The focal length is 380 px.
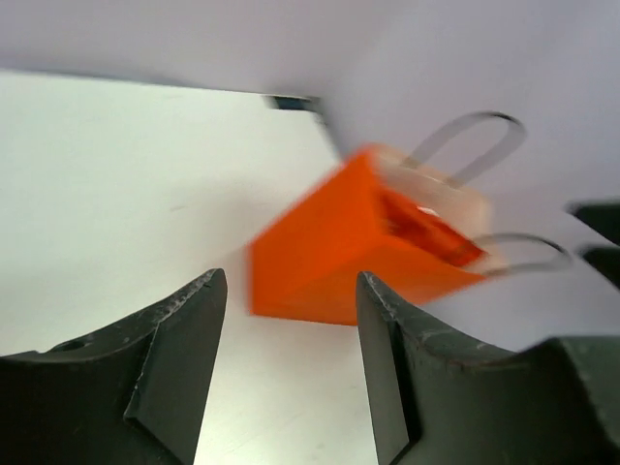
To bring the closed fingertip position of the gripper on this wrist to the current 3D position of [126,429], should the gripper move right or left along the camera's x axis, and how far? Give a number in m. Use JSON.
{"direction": "left", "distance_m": 0.028}

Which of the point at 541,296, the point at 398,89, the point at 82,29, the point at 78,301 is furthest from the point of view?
the point at 398,89

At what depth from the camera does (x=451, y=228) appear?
1.427 feet

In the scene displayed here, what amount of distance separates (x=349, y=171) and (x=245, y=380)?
297 millimetres

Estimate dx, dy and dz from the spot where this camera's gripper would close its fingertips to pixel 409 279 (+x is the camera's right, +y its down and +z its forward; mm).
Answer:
(121, 30, 263)

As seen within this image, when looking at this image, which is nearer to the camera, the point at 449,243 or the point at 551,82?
the point at 449,243

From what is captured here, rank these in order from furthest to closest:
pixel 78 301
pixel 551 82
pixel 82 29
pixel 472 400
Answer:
pixel 551 82, pixel 82 29, pixel 78 301, pixel 472 400

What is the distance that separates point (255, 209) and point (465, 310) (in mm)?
441

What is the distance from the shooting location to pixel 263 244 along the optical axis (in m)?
0.50

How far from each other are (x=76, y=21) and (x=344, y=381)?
0.60 m

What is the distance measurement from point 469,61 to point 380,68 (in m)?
0.17

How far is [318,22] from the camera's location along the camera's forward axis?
668 millimetres

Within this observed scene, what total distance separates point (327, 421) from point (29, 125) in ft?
1.80

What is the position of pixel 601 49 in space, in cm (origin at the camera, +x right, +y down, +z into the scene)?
(40.8, -25.5, 51.6)

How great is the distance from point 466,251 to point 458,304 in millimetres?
341

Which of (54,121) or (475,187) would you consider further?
(475,187)

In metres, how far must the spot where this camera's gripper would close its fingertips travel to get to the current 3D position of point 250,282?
0.40

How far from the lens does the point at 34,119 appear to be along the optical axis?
0.47m

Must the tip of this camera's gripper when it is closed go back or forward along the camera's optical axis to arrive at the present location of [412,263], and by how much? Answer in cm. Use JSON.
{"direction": "forward", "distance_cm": 22.2}

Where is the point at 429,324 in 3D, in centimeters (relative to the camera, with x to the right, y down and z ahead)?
(3.1, 2.1, 9.1)

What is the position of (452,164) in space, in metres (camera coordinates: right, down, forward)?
(0.271, -0.130, 0.683)

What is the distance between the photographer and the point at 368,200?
0.35 meters

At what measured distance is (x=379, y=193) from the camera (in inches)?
15.47

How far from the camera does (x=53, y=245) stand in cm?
42.6

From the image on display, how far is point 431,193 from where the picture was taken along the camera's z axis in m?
0.47

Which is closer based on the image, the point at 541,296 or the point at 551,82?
the point at 551,82

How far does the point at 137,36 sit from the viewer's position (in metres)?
0.52
